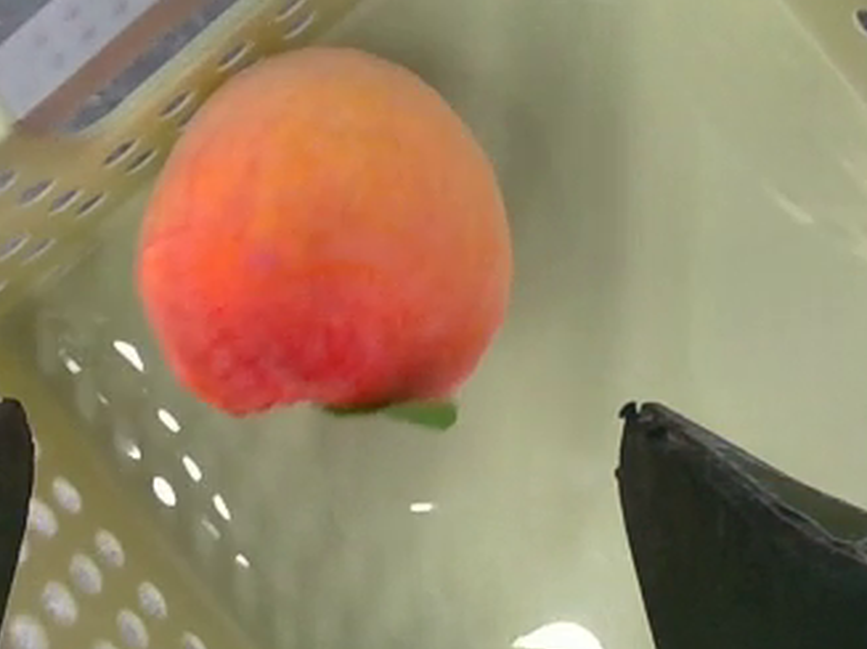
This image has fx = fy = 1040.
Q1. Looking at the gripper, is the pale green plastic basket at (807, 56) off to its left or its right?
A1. Right

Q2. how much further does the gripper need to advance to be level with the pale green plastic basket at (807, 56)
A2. Around 107 mm

